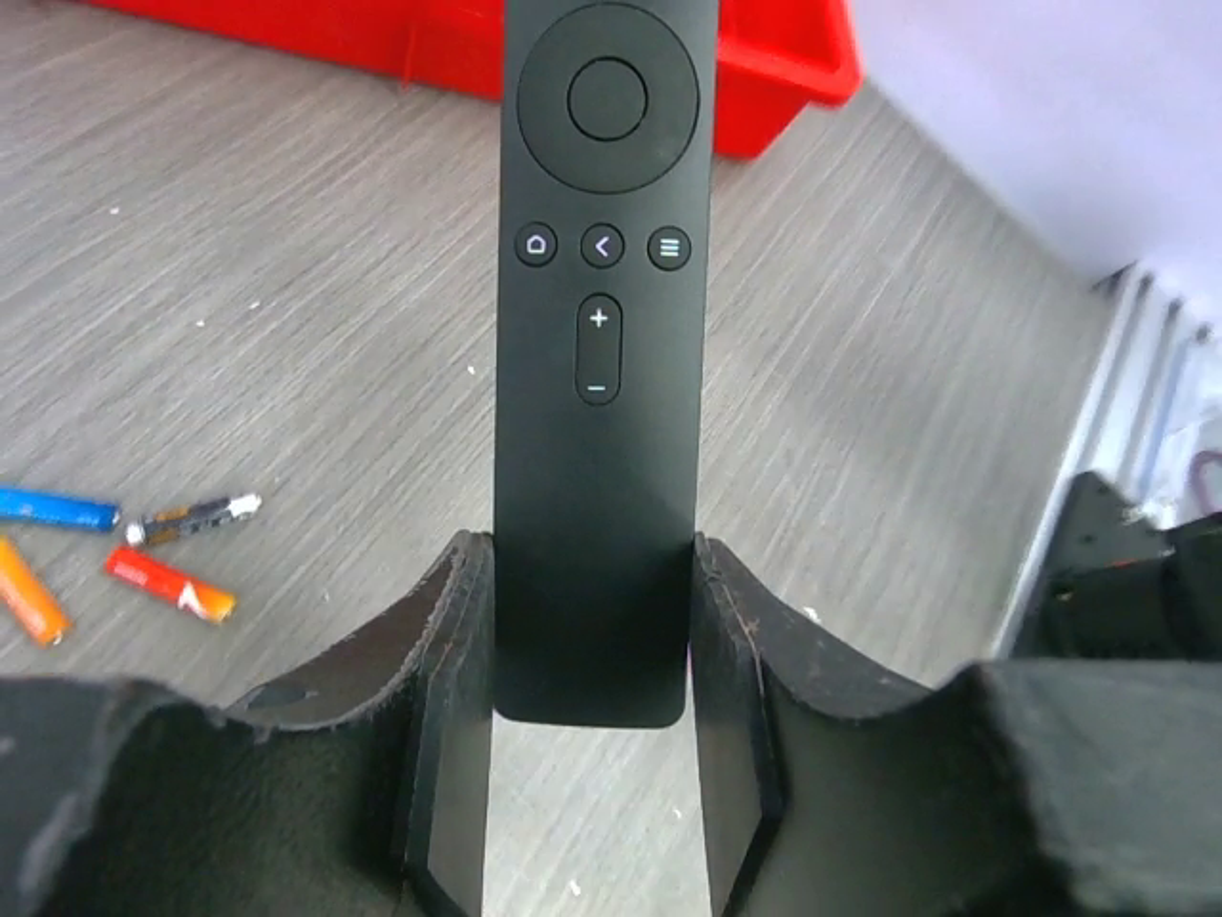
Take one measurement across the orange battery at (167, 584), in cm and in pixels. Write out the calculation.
Actual size ~ 4.2 cm
Endpoints: (109, 557), (228, 612)
Size in the image = sqrt((228 - 109)**2 + (612 - 557)**2) = 131 px
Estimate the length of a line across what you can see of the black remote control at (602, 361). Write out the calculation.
Actual size ~ 3.7 cm
Endpoints: (498, 358), (702, 364)
Size in the image = sqrt((702 - 498)**2 + (364 - 358)**2) = 204 px
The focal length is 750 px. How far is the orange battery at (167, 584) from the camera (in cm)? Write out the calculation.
Distance = focal length * actual size / size in the image = 750 * 4.2 / 131 = 24.0 cm
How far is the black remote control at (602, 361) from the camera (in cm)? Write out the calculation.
Distance = focal length * actual size / size in the image = 750 * 3.7 / 204 = 13.6 cm
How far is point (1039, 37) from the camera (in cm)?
49.1
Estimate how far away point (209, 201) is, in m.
0.310
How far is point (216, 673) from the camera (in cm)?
25.6
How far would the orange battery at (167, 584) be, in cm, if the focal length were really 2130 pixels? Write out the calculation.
Distance = focal length * actual size / size in the image = 2130 * 4.2 / 131 = 68.3 cm
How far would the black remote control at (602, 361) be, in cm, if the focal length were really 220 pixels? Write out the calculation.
Distance = focal length * actual size / size in the image = 220 * 3.7 / 204 = 4.0 cm
